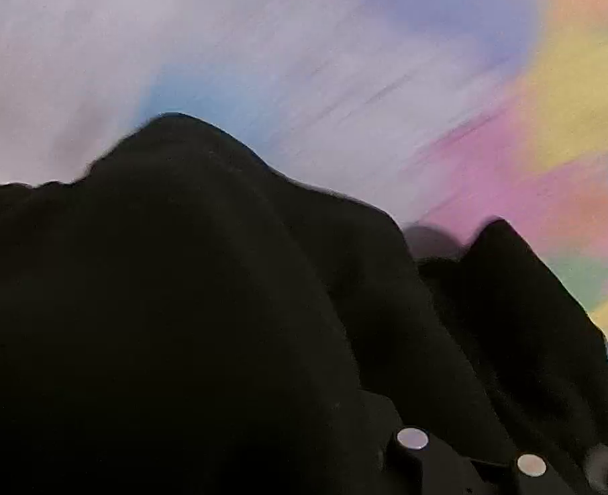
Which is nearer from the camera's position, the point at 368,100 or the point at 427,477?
the point at 427,477

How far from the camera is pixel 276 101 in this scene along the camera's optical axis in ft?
0.78

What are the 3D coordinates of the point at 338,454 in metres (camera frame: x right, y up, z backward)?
(0.007, -0.035, -0.065)

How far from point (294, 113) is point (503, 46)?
0.462 ft

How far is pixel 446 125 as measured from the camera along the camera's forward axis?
0.24 meters

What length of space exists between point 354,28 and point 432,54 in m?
0.05

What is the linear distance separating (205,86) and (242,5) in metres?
0.06

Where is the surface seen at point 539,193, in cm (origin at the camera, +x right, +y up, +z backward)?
(16.6, 3.7, -25.6)

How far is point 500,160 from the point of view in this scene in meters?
0.25

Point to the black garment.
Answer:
[113, 399]

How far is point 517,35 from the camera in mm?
212

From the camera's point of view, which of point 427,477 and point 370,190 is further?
point 370,190

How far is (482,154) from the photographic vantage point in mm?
246

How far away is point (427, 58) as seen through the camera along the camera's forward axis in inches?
8.78

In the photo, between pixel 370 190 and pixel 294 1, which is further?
pixel 370 190

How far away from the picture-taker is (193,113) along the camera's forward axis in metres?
0.24

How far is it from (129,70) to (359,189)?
16.4 centimetres

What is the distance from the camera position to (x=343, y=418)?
0.07m
